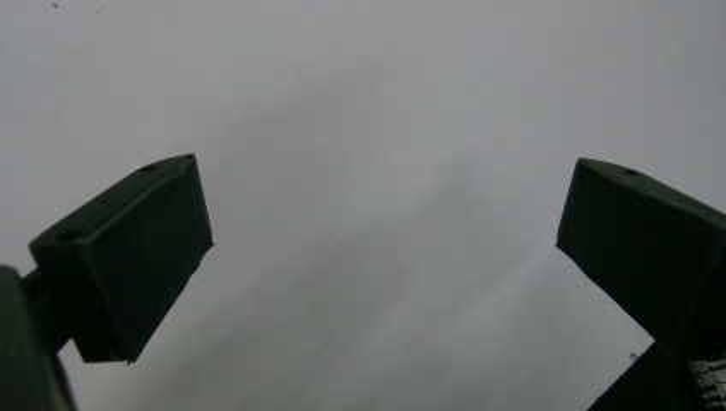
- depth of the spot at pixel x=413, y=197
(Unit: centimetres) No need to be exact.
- about 15 cm
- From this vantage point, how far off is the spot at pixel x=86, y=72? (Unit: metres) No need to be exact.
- about 0.16 m
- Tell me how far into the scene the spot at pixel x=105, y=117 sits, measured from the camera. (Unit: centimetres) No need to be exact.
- about 16 cm
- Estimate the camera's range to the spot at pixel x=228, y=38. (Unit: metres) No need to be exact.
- about 0.17 m
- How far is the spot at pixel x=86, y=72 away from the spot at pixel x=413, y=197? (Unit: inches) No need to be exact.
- about 6 in
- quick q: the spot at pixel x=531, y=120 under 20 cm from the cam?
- yes
